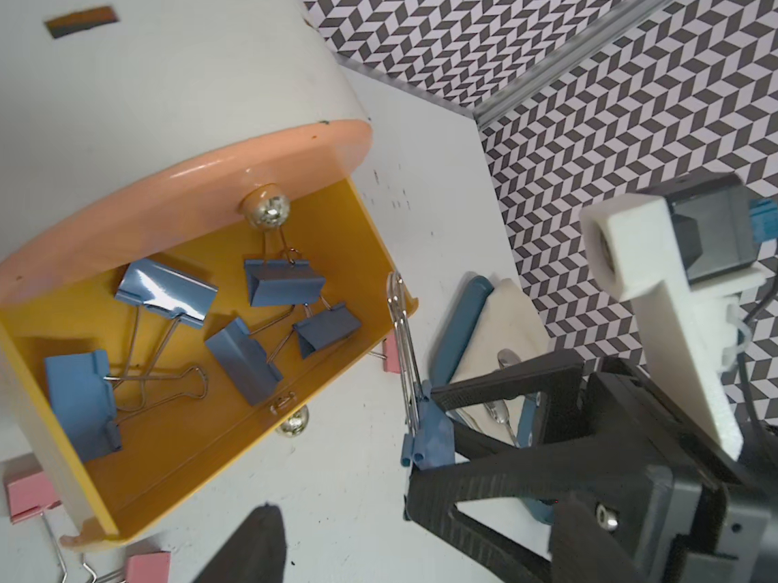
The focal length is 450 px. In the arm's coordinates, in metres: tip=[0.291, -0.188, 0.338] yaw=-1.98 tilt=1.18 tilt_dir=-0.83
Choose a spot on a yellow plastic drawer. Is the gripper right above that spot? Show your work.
Yellow plastic drawer: at (182, 440)
Spot straight below the gripper: (128, 530)
Offset right in the image ≈ 0.034 m
Offset up in the image ≈ 0.045 m
Image right, in the arm's axes = (cos(yaw), sin(yaw)) = (cos(-1.98), sin(-1.98)) = (-0.398, -0.917)
Image up, in the arm's axes = (-sin(yaw), cos(yaw)) = (0.917, -0.398)
Move = offset right × image right + offset up × image up = 0.034 × (-0.398, -0.917) + 0.045 × (0.917, -0.398) = (0.028, -0.049) m
Goal = tip + move = (0.291, -0.188) + (0.028, -0.049) = (0.319, -0.237) m
Length of the move = √(0.028² + (-0.049)²) = 0.056 m
Lined up (within 0.02 m)? 0.056 ≥ 0.02, so no
